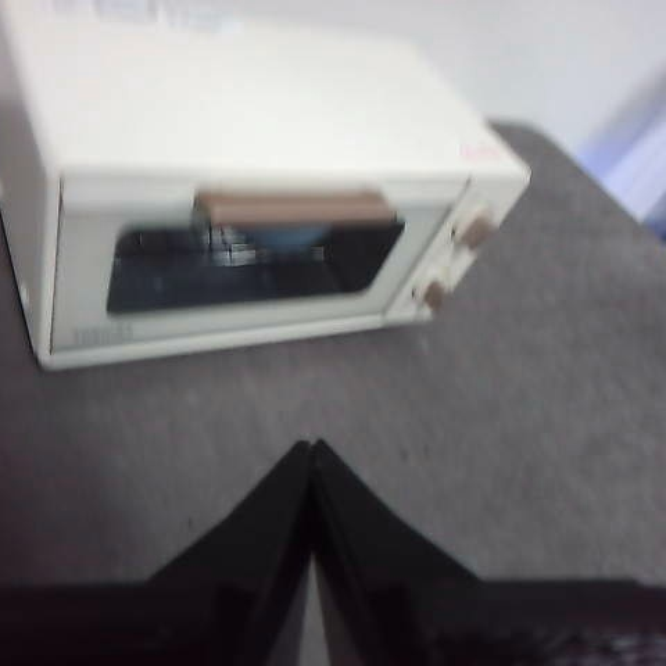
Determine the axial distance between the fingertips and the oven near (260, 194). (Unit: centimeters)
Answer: 28.9 centimeters
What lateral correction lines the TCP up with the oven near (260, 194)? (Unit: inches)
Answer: 1.3 inches to the left
